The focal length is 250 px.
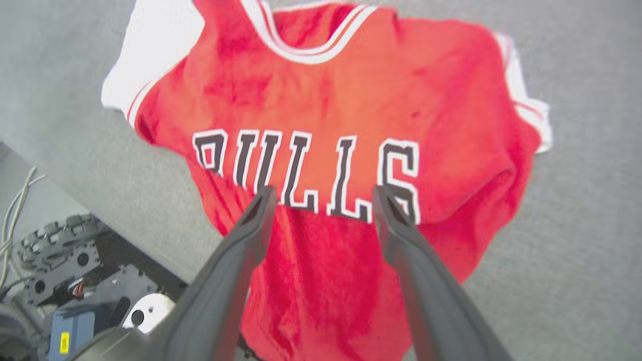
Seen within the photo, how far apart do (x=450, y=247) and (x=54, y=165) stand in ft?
1.231

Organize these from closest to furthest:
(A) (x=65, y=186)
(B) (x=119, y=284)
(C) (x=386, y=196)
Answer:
(C) (x=386, y=196), (A) (x=65, y=186), (B) (x=119, y=284)

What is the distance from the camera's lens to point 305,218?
181 millimetres

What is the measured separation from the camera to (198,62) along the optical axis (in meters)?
0.177

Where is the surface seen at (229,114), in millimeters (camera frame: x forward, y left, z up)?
(174, 64, 46)

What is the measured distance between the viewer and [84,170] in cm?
23.1

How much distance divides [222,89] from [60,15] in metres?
0.275

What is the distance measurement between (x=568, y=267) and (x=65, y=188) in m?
0.437

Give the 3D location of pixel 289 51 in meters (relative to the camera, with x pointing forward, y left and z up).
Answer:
(0.183, 0.023, 0.096)

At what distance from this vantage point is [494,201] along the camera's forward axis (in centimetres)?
15.7

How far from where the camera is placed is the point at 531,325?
0.157 m

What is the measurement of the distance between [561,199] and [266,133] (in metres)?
0.212

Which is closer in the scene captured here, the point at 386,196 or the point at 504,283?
the point at 386,196

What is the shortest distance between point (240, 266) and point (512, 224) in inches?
7.22

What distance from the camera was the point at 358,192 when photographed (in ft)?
0.497

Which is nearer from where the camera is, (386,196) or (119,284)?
(386,196)

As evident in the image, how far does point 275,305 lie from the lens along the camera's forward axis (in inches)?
6.79

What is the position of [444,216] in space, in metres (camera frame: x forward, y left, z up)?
(0.150, -0.077, -0.024)

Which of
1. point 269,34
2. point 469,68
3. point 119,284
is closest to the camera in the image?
point 469,68

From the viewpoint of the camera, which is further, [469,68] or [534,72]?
[534,72]

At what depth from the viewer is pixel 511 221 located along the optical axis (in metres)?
0.166

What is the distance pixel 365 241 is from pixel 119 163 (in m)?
0.233

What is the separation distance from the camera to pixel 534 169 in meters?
0.170
